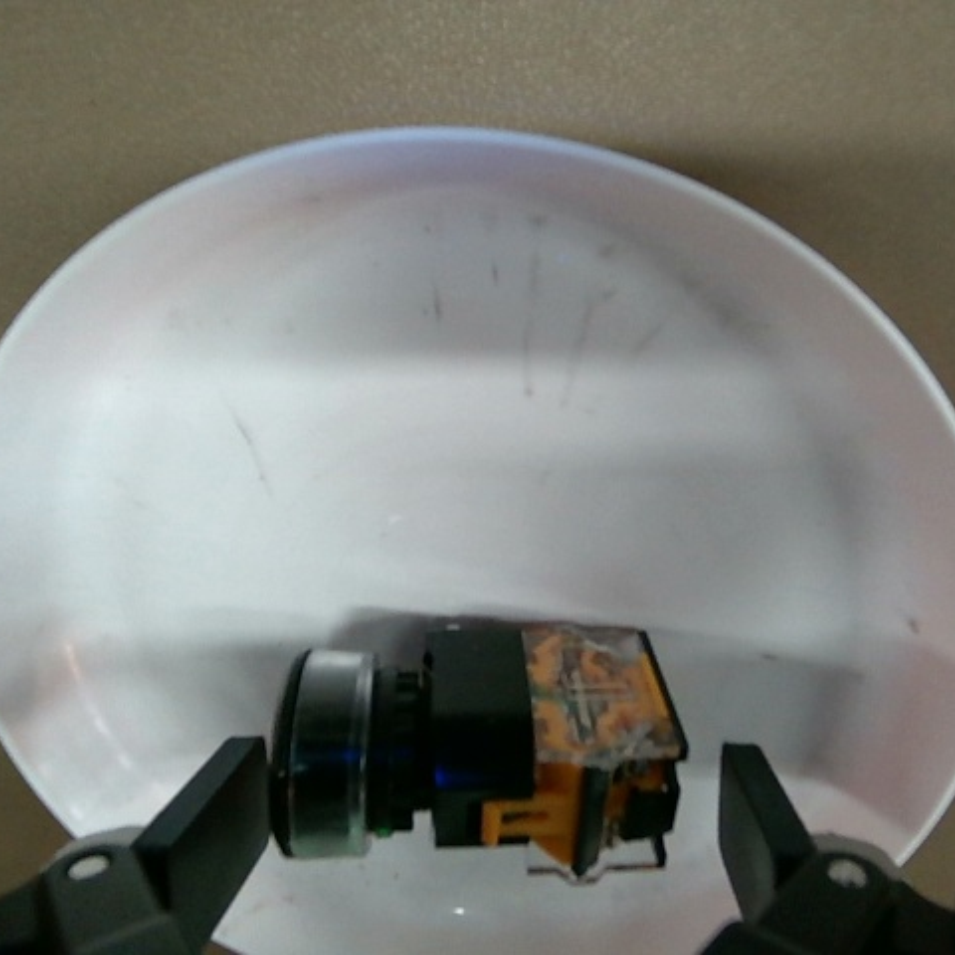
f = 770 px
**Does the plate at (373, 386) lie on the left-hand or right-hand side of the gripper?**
Left

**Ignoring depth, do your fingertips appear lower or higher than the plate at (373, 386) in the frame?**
Lower

